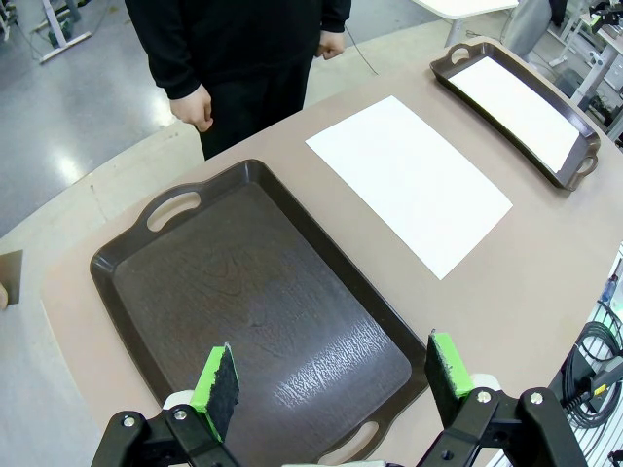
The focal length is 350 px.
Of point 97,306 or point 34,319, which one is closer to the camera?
point 97,306

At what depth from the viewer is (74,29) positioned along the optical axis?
6.884 ft

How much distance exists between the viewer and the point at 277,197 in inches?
19.08

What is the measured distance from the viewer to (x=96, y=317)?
16.33 inches

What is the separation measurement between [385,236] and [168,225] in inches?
12.00

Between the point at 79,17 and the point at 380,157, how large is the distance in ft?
10.782

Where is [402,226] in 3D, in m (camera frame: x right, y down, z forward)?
(0.131, -0.018, 0.494)

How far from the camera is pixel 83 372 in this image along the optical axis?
0.383 metres

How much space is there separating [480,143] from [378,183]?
23.2 cm

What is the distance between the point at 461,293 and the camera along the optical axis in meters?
0.458

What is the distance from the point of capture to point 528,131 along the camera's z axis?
0.597 meters

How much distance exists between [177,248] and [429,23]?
2647 mm

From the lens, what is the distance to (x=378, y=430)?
0.366 metres

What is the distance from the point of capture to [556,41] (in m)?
2.378

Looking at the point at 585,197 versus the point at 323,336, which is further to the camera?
the point at 585,197

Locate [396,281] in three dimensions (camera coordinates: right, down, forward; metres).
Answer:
(0.115, 0.057, 0.460)

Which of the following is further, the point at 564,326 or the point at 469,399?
the point at 564,326

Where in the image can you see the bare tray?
[195,293]
